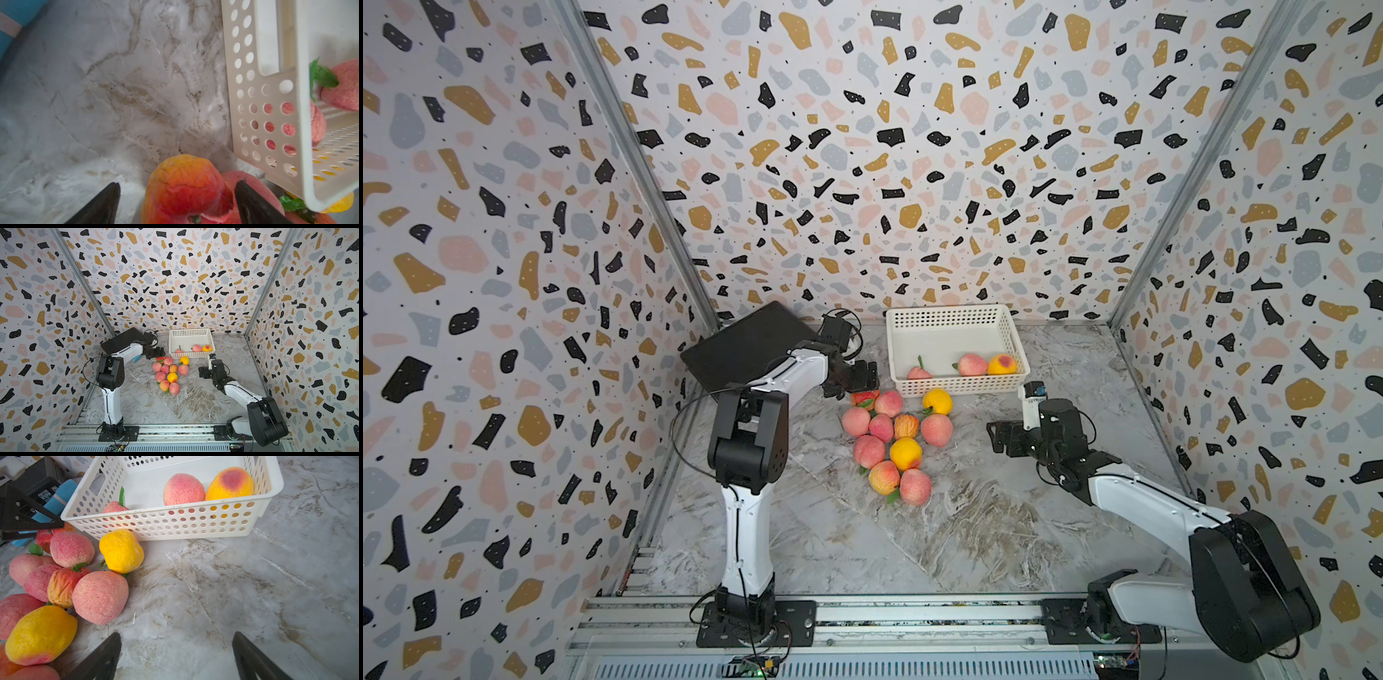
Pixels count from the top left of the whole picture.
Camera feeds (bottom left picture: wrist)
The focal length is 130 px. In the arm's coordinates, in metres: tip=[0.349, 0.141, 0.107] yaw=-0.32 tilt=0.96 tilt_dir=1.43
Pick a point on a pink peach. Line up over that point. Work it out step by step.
Pink peach: pixel (114, 507)
Going straight down, the gripper lands at: (194, 638)
Gap right in the image ≈ -0.131 m
Gap up in the image ≈ 0.204 m
Image right, in the arm's axes = (cos(yaw), sin(yaw)) = (cos(-0.32), sin(-0.32)) = (0.949, -0.315)
Image up, in the arm's axes = (-sin(yaw), cos(yaw)) = (0.315, 0.949)
Move = gap right × image right + gap up × image up = -0.131 × (0.949, -0.315) + 0.204 × (0.315, 0.949) = (-0.060, 0.235) m
Goal = tip + move = (0.349, 0.141) + (-0.060, 0.235) = (0.289, 0.376) m
Distance to move = √((-0.060)² + 0.235²) = 0.243 m
Lined up already (within 0.02 m)? 0.243 ≥ 0.02, so no
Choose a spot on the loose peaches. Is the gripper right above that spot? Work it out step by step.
Loose peaches: pixel (99, 595)
Going straight down, the gripper lands at: (194, 638)
Gap right in the image ≈ -0.116 m
Gap up in the image ≈ 0.046 m
Image right, in the arm's axes = (cos(yaw), sin(yaw)) = (cos(-0.32), sin(-0.32)) = (0.949, -0.315)
Image up, in the arm's axes = (-sin(yaw), cos(yaw)) = (0.315, 0.949)
Move = gap right × image right + gap up × image up = -0.116 × (0.949, -0.315) + 0.046 × (0.315, 0.949) = (-0.096, 0.080) m
Goal = tip + move = (0.349, 0.141) + (-0.096, 0.080) = (0.253, 0.221) m
Distance to move = √((-0.096)² + 0.080²) = 0.125 m
Lined up (within 0.02 m)? 0.125 ≥ 0.02, so no
